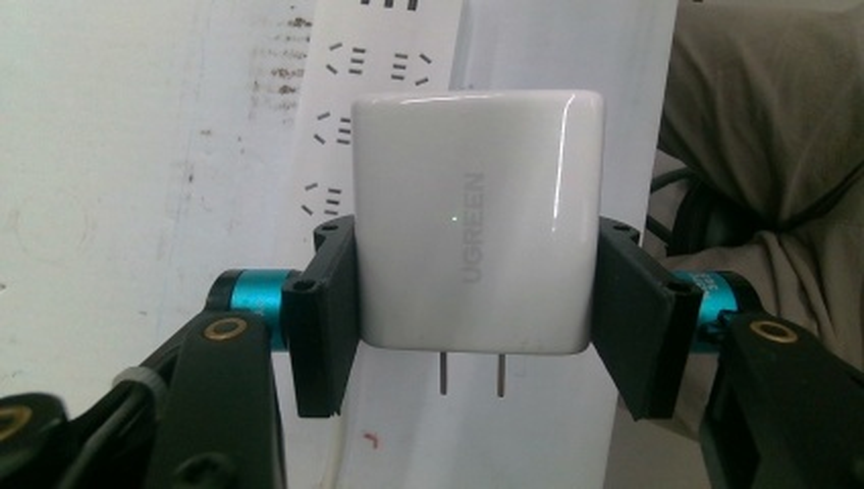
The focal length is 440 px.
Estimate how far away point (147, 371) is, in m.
0.067
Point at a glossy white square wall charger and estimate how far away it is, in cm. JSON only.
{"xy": [477, 159], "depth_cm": 8.5}
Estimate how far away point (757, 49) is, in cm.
39.1
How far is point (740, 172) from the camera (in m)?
0.435
